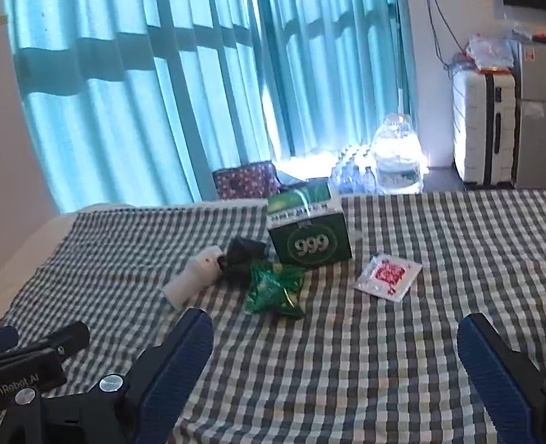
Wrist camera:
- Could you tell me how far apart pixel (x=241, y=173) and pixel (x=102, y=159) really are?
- 88.0 cm
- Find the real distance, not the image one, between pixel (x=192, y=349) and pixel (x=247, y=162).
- 191.1 cm
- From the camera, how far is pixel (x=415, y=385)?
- 25.6 cm
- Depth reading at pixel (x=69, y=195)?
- 90.3 cm
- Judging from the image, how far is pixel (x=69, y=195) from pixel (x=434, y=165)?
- 187.5 cm
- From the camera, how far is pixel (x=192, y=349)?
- 9.9 cm
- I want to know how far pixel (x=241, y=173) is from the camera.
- 178.8 cm
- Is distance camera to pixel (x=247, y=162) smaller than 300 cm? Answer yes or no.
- yes
